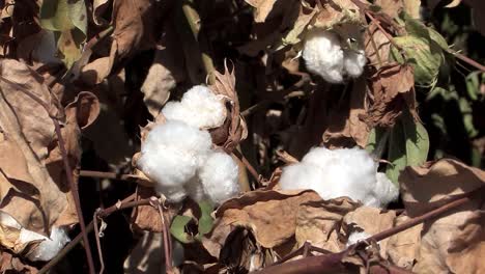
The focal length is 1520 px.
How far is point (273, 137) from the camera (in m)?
1.25
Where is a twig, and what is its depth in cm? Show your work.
Location: (107, 175)
Opposite edges: (79, 172), (136, 179)
Apparent size = √((136 - 79)² + (179 - 172)²) = 57 px
True size ≈ 3.9 cm
Depth = focal length · true size / apparent size = 1520 · 3.9 / 57 = 104.0 cm
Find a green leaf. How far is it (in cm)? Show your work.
Location: (406, 145)
Opposite edges: (395, 183), (412, 118)
Apparent size = √((412 - 395)² + (183 - 118)²) = 67 px
True size ≈ 4.7 cm
Depth = focal length · true size / apparent size = 1520 · 4.7 / 67 = 106.6 cm
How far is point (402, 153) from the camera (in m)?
1.06
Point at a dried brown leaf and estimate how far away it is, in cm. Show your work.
Location: (266, 214)
Opposite edges: (217, 217), (320, 198)
Apparent size = √((320 - 217)² + (217 - 198)²) = 105 px
True size ≈ 6.8 cm
Depth = focal length · true size / apparent size = 1520 · 6.8 / 105 = 98.4 cm
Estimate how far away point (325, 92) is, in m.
1.12
